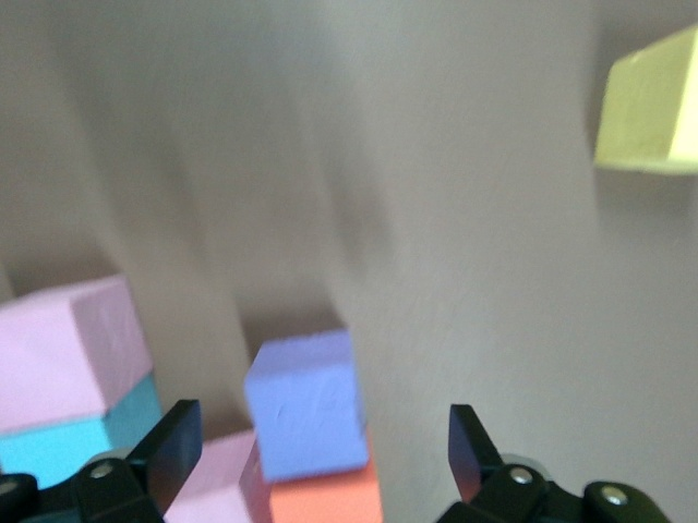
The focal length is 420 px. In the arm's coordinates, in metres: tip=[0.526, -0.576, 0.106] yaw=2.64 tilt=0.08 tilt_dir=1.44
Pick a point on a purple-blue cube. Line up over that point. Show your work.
Purple-blue cube: pixel (301, 384)
Going straight down, the gripper lands at: (329, 368)
Error right in the image ~ -0.015 m
Error up in the image ~ -0.007 m
Image right, in the arm's axes = (cos(yaw), sin(yaw)) = (cos(2.64), sin(2.64)) = (-0.877, 0.481)
Image up, in the arm's axes = (-sin(yaw), cos(yaw)) = (-0.481, -0.877)
Move = error right * image right + error up * image up = -0.015 * (-0.877, 0.481) + (-0.007) * (-0.481, -0.877) = (0.017, -0.001) m
Target = tip + move = (0.526, -0.576) + (0.017, -0.001) = (0.543, -0.577) m
Distance to move = sqrt(0.017**2 + (-0.001)**2) = 0.017 m
Lined up before moving (within 0.02 m)? 0.017 < 0.02, so yes
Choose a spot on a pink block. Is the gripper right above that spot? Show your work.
Pink block: pixel (76, 354)
Going straight down, the gripper lands at: (329, 368)
Error right in the image ~ -0.128 m
Error up in the image ~ 0.012 m
Image right, in the arm's axes = (cos(yaw), sin(yaw)) = (cos(2.64), sin(2.64)) = (-0.877, 0.481)
Image up, in the arm's axes = (-sin(yaw), cos(yaw)) = (-0.481, -0.877)
Move = error right * image right + error up * image up = -0.128 * (-0.877, 0.481) + 0.012 * (-0.481, -0.877) = (0.106, -0.072) m
Target = tip + move = (0.526, -0.576) + (0.106, -0.072) = (0.632, -0.648) m
Distance to move = sqrt(0.106**2 + (-0.072)**2) = 0.128 m
Lined up (within 0.02 m)? 0.128 >= 0.02, so no
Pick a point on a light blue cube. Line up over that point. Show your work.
Light blue cube: pixel (51, 452)
Going straight down, the gripper lands at: (329, 368)
Error right in the image ~ -0.147 m
Error up in the image ~ -0.042 m
Image right, in the arm's axes = (cos(yaw), sin(yaw)) = (cos(2.64), sin(2.64)) = (-0.877, 0.481)
Image up, in the arm's axes = (-sin(yaw), cos(yaw)) = (-0.481, -0.877)
Move = error right * image right + error up * image up = -0.147 * (-0.877, 0.481) + (-0.042) * (-0.481, -0.877) = (0.149, -0.034) m
Target = tip + move = (0.526, -0.576) + (0.149, -0.034) = (0.675, -0.610) m
Distance to move = sqrt(0.149**2 + (-0.034)**2) = 0.153 m
Lined up before moving (within 0.02 m)? 0.153 >= 0.02, so no
